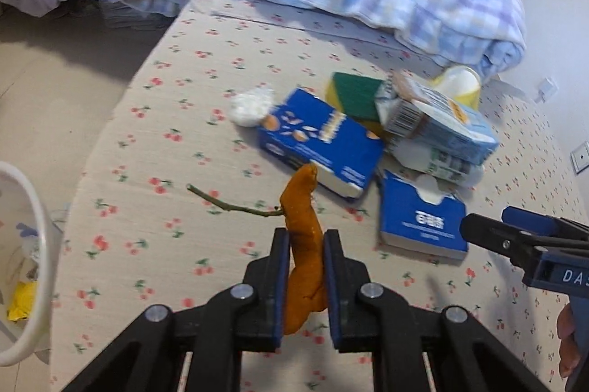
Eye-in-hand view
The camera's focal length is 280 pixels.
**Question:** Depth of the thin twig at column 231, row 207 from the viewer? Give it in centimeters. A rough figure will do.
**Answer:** 19 cm

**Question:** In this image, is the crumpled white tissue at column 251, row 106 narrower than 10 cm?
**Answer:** yes

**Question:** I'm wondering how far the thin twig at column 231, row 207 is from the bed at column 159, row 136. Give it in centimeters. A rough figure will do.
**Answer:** 8 cm

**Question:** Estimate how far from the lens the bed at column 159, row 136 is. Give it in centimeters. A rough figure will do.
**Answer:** 20 cm

